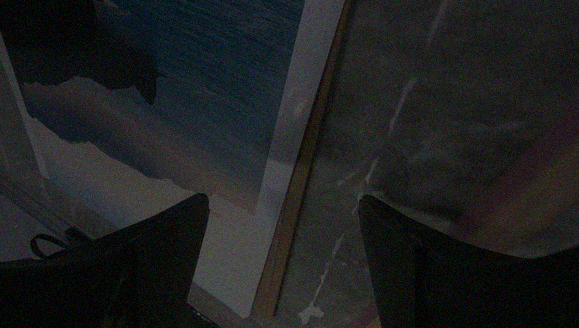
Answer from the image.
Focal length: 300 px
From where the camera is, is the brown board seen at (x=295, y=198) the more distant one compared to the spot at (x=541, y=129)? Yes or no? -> yes
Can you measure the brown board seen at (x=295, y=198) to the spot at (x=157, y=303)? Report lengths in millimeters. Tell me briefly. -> Roughly 103 millimetres.
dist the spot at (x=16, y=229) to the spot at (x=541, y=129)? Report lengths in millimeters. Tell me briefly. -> roughly 744 millimetres
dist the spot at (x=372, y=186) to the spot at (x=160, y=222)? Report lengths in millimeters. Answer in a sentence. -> My estimate is 103 millimetres.
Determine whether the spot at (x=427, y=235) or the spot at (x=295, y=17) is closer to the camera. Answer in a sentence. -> The spot at (x=427, y=235) is closest.
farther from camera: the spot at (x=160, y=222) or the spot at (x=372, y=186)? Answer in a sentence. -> The spot at (x=372, y=186) lies farther out.
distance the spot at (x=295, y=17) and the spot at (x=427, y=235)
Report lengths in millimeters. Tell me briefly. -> Just about 103 millimetres.
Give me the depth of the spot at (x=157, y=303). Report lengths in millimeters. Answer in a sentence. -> It's 94 millimetres away.
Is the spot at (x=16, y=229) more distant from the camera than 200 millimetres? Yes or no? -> yes
